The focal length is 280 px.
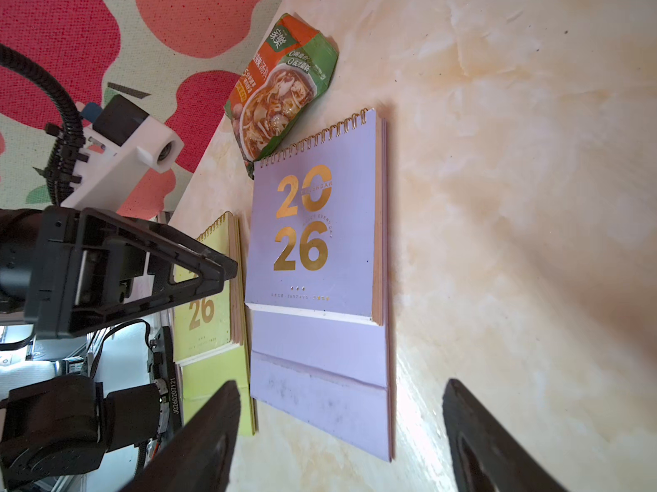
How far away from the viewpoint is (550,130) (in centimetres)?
13.4

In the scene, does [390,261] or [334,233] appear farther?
[334,233]

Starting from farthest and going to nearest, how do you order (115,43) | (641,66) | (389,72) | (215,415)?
(115,43) > (389,72) > (641,66) > (215,415)

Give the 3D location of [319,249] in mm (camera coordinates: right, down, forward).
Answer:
(-6, 2, 219)

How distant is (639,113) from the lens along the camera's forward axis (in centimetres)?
11.3

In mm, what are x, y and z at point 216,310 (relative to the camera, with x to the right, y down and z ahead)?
(-123, 66, 316)

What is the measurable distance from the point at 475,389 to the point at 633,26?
173 mm

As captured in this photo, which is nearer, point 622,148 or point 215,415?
point 215,415

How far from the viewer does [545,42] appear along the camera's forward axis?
0.139m

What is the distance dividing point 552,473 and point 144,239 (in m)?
0.228

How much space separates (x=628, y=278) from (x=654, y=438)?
0.183ft

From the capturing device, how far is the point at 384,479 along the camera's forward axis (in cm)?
17.2

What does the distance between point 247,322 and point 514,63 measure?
11.43 inches

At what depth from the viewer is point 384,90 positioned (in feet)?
0.677

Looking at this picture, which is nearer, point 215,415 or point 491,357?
point 215,415

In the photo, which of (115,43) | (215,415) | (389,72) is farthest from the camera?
(115,43)

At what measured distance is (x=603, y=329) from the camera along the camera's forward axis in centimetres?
11.4

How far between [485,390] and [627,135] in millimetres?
126

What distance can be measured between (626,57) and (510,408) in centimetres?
15.8

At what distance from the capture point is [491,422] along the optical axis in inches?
3.01

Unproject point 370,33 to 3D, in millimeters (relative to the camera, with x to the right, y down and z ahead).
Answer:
(35, -162, 223)

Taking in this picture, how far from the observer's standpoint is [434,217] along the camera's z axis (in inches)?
6.66

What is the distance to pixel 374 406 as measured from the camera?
0.181 meters
